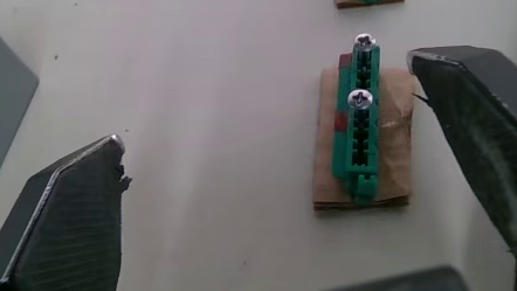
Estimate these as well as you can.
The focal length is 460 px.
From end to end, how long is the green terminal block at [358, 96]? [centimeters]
Around 4.8 centimetres
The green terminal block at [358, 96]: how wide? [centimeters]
Around 1.1 centimetres
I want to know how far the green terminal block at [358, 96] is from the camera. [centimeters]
Around 12.6 centimetres
